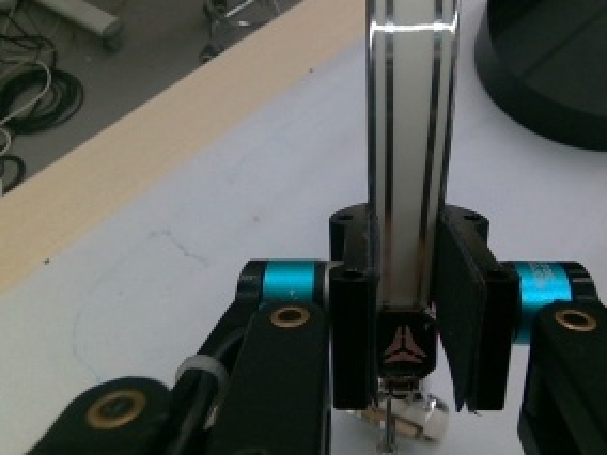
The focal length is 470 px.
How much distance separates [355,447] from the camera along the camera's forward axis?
202 mm

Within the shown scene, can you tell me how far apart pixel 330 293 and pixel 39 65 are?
151.6 centimetres

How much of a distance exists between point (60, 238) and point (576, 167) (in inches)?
12.21

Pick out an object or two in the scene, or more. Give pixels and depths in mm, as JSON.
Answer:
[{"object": "silver key fob", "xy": [415, 127], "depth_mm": 84}]

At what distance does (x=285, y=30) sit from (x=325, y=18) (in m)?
0.034

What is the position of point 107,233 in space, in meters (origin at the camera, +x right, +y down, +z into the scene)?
(-0.109, 0.004, 0.277)

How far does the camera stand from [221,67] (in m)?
0.358

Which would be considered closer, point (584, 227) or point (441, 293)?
point (441, 293)

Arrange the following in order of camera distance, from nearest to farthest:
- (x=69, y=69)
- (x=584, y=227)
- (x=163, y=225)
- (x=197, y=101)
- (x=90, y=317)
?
(x=584, y=227), (x=90, y=317), (x=163, y=225), (x=197, y=101), (x=69, y=69)

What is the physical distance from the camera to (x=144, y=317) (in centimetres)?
24.9

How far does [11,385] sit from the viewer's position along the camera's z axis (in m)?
0.242

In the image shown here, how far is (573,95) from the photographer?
0.275 metres

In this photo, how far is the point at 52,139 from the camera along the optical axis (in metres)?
1.213

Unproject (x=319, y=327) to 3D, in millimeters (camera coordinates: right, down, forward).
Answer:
(3, 15, 70)

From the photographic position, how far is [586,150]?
0.838 feet

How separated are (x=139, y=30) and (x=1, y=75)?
37.2 centimetres

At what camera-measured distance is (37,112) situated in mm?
1255

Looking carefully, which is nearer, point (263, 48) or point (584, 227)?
point (584, 227)
